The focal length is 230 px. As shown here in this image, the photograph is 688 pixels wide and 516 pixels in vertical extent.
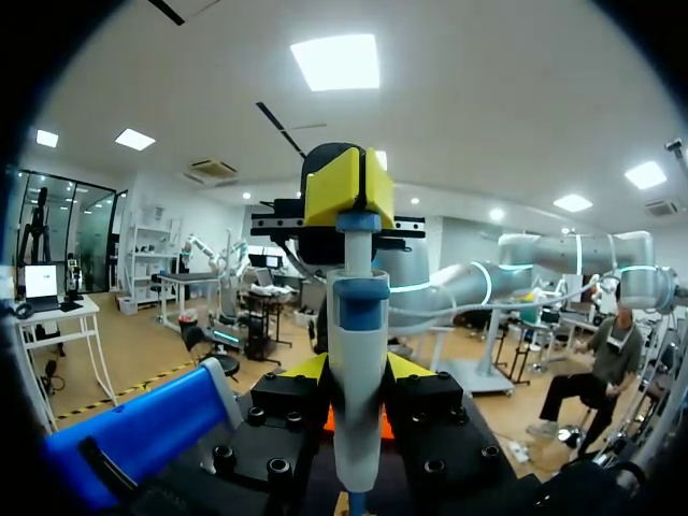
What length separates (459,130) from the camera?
189.0cm

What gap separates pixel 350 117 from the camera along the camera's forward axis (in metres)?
1.970

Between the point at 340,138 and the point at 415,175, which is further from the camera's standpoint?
the point at 415,175

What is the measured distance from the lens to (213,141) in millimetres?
2255

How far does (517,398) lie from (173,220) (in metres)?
6.208

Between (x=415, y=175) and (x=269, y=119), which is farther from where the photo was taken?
(x=415, y=175)

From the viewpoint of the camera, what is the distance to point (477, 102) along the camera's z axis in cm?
136.6

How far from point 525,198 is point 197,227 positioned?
6755 mm

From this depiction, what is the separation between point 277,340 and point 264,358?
591 millimetres

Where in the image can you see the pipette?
(356, 324)

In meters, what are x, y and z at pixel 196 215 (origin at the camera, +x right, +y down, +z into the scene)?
(-3.617, -1.224, 4.181)

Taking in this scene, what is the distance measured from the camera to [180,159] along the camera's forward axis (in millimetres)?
2568

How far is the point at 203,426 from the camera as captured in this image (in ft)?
0.527

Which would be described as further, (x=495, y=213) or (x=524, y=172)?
(x=495, y=213)

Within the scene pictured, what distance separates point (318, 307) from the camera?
13.093 ft

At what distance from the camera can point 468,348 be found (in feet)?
10.608

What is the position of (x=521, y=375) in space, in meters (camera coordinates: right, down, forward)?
(2.115, 1.352, 2.089)

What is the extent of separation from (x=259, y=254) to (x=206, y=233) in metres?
1.597
